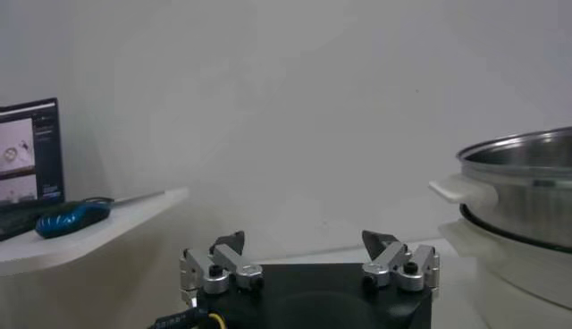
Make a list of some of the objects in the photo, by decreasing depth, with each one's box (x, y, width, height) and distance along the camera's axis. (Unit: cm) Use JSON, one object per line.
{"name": "black laptop", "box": [0, 98, 64, 142], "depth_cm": 64.5}
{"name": "blue computer mouse", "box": [36, 198, 78, 41], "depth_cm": 38.3}
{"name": "stainless steel pot", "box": [430, 127, 142, 124], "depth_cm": 26.1}
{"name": "white pot", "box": [439, 219, 133, 90], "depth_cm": 26.1}

